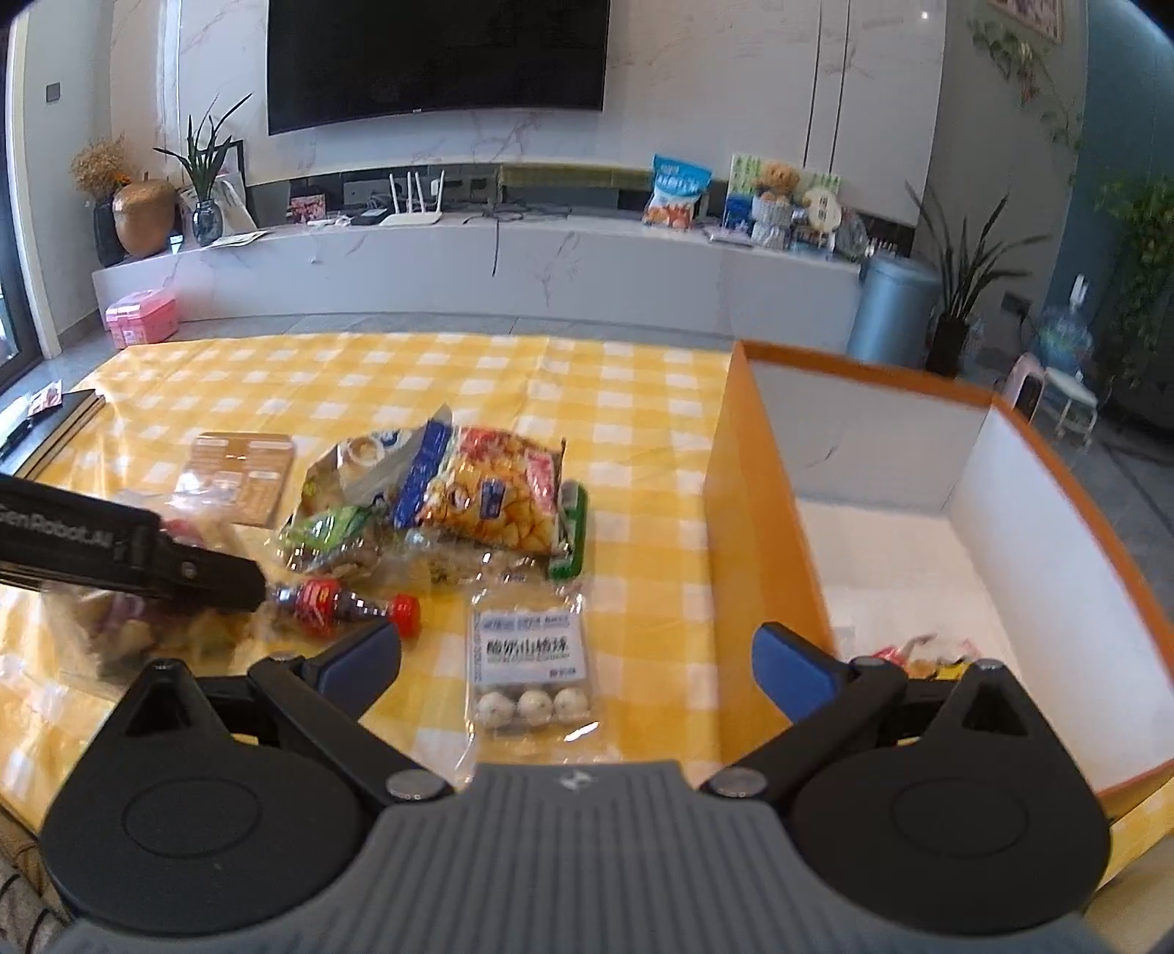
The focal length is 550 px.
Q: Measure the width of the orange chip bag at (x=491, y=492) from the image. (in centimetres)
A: Approx. 6.8 centimetres.
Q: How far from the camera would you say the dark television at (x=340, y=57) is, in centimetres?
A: Approx. 128.3 centimetres.
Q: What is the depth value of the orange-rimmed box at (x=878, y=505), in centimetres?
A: Approx. 37.8 centimetres.
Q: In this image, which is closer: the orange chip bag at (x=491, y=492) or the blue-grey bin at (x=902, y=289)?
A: The orange chip bag.
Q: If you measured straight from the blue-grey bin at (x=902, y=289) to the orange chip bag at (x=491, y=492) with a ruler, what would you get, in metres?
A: Approx. 1.555 metres.
